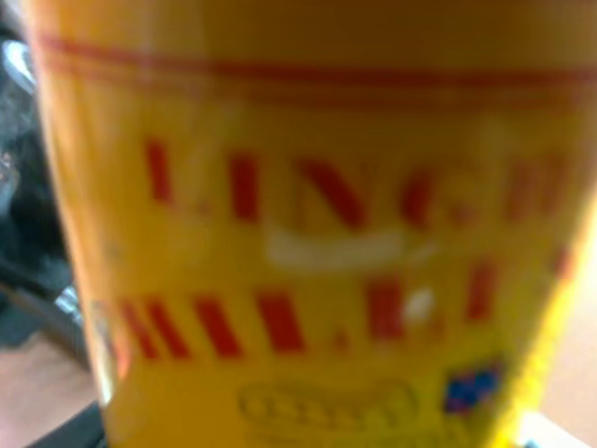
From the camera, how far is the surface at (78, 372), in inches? 22.7 inches
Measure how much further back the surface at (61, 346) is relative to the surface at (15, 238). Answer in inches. 14.4 inches
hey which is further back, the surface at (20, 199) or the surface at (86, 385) the surface at (86, 385)
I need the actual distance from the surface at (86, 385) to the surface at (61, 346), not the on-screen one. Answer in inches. 2.7 inches
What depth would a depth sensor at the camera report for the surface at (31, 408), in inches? 19.4 inches
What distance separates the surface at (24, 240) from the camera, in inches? 8.7 inches
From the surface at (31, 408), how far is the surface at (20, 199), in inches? 15.7 inches
